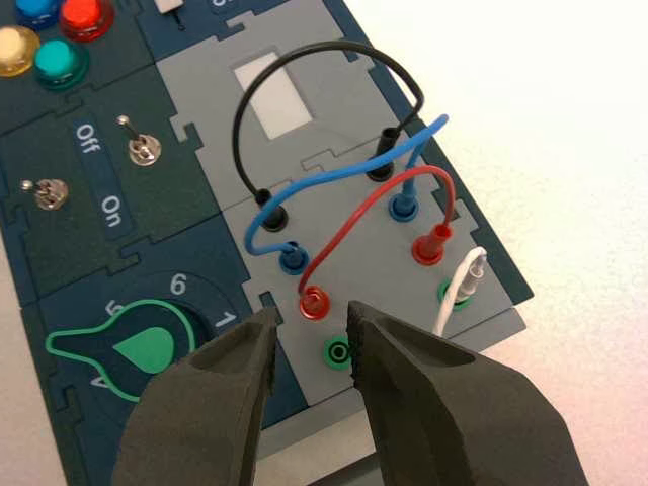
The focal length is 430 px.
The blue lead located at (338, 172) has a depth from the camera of 115 millimetres.
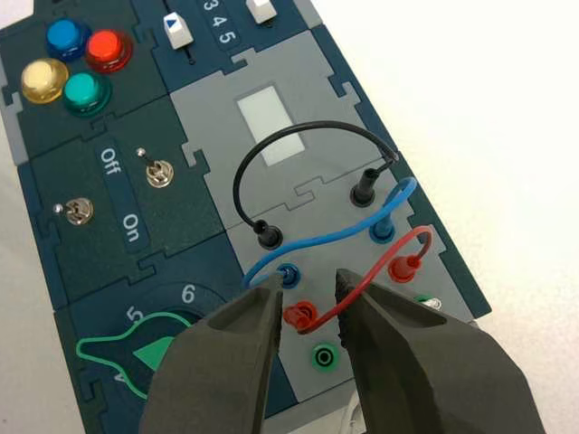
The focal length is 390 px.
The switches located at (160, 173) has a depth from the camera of 223 millimetres.
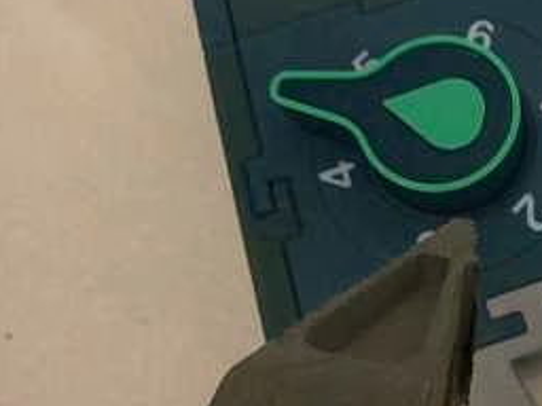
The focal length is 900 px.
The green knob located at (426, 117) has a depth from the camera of 215 millimetres.
